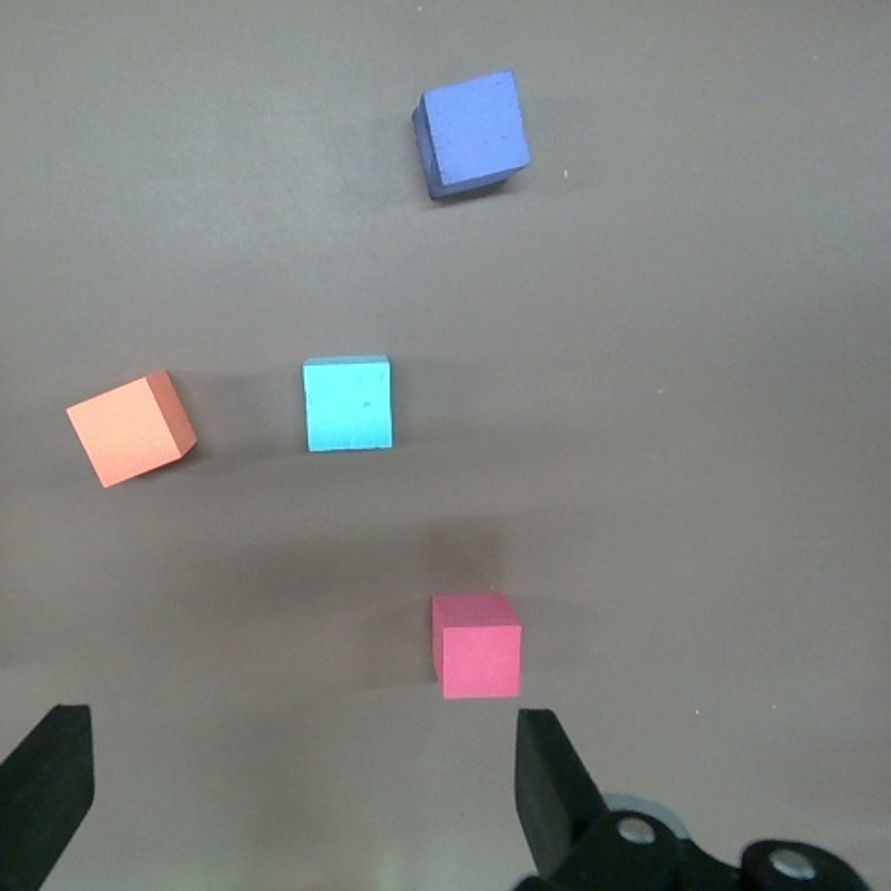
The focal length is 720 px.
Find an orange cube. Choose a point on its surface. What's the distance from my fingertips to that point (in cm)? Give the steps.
Where the fingertips would meet: at (307, 725), depth ≈ 16.4 cm
Orange cube: at (134, 427), depth ≈ 49.0 cm
Ahead = object depth - fingertip depth = 49.0 - 16.4 = 32.6 cm
Right of the fingertips ≈ -13.8 cm
Down from the fingertips ≈ -8.0 cm
Distance = √(ahead² + right² + down²) = √(32.6² + (-13.8)² + (-8.0)²) = 36.3 cm
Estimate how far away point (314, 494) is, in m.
0.568
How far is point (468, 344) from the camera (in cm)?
54.5
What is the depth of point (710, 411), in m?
0.561
